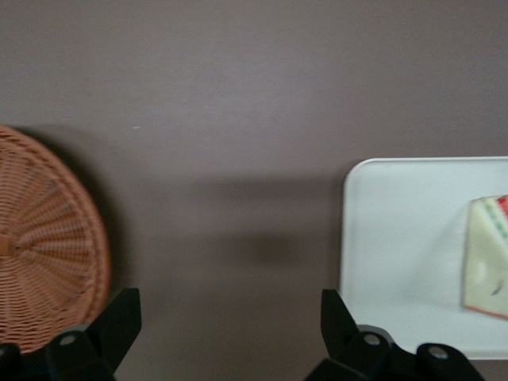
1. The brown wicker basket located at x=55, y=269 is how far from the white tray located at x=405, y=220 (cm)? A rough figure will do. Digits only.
43
